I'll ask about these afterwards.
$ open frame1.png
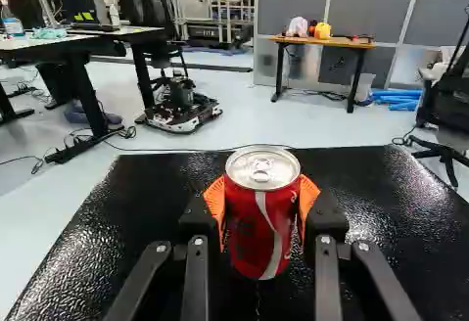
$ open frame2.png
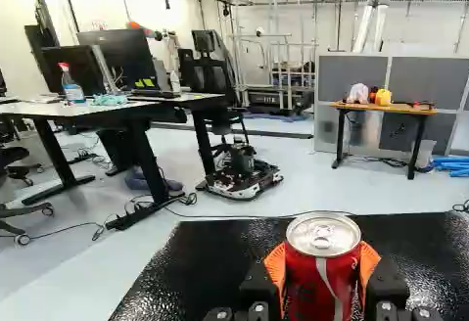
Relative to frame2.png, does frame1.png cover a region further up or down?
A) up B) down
B
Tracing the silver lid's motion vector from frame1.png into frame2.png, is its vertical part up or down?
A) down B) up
A
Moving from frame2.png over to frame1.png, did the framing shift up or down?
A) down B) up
A
